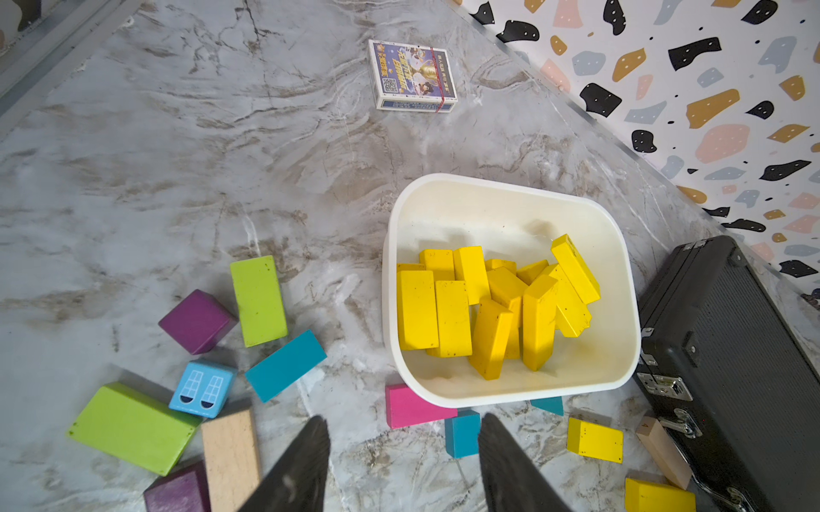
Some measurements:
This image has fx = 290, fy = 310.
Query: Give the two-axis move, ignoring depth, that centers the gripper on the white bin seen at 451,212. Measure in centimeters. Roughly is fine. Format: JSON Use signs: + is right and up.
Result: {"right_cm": 4, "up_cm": 1}
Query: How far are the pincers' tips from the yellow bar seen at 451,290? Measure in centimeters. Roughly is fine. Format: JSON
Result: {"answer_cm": 15}
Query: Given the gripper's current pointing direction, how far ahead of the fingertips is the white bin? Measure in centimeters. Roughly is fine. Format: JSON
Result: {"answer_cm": 20}
